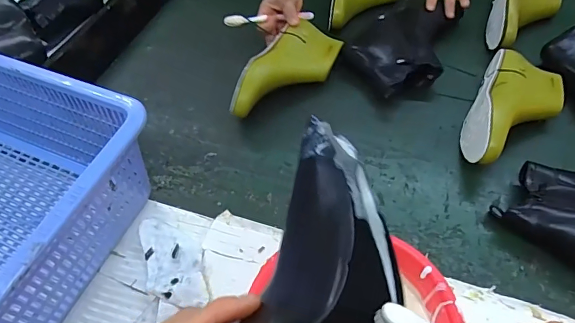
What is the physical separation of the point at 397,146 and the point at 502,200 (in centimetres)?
15.9

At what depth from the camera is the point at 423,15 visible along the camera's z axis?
0.728 metres

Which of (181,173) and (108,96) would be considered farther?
(181,173)

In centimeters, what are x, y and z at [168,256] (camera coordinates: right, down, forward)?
(-14.0, 11.2, 48.9)

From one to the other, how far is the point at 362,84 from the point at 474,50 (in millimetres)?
217

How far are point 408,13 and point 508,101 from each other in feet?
0.855

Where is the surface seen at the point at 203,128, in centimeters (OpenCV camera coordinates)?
(-13.7, -5.4, 67.4)

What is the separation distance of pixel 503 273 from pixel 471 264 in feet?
0.115

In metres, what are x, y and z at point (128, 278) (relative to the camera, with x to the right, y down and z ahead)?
(-0.185, 0.137, 0.485)

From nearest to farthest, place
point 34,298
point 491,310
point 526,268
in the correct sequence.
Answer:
point 34,298
point 491,310
point 526,268

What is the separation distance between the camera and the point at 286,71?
66.0cm

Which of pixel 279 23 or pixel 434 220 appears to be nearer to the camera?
pixel 434 220

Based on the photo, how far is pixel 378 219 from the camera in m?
0.286

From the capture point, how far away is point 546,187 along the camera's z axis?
1.664 ft

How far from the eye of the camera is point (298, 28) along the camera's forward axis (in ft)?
2.312

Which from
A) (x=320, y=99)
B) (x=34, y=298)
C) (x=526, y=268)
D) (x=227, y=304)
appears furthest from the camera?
(x=320, y=99)

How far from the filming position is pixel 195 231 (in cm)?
51.4

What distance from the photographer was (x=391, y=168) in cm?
59.5

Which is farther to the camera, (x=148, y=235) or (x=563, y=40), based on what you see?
(x=563, y=40)

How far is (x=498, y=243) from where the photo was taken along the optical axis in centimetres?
51.4

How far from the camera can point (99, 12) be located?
845 millimetres

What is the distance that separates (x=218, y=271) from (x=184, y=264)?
0.132 ft

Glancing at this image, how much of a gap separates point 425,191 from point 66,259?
17.31 inches
